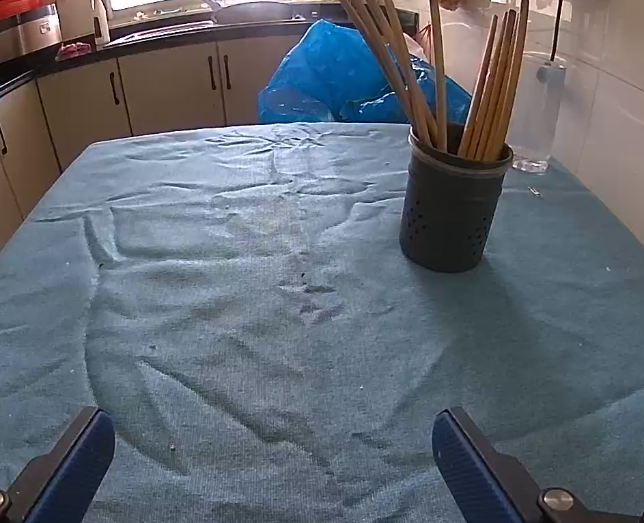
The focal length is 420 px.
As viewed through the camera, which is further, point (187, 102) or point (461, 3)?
point (187, 102)

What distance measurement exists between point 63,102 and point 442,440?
1698 mm

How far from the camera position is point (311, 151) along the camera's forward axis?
0.508 meters

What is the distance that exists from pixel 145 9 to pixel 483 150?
6.657ft

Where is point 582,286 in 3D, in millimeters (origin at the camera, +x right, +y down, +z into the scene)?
(234, 17, 323)

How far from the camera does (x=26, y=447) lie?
0.182 metres

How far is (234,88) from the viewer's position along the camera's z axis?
1.396 m

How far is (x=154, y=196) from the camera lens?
416mm

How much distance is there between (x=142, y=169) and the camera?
475mm

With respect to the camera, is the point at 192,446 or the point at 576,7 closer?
the point at 192,446

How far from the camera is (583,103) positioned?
591 mm

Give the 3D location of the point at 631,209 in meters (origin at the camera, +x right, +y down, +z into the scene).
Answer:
(0.479, -0.090, 0.515)

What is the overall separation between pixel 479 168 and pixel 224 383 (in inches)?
8.56

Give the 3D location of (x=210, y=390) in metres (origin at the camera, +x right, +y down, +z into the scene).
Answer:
(-0.065, 0.075, 0.231)

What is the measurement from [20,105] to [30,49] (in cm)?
23.0

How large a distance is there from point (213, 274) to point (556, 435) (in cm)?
26.9

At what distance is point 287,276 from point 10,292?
242 millimetres

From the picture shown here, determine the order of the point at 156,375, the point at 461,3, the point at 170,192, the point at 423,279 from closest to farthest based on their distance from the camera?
the point at 156,375 → the point at 423,279 → the point at 170,192 → the point at 461,3

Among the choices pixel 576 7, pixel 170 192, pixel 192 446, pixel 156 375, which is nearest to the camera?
pixel 192 446

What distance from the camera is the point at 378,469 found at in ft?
0.644

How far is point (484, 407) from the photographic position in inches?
8.94

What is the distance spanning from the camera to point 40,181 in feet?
4.317
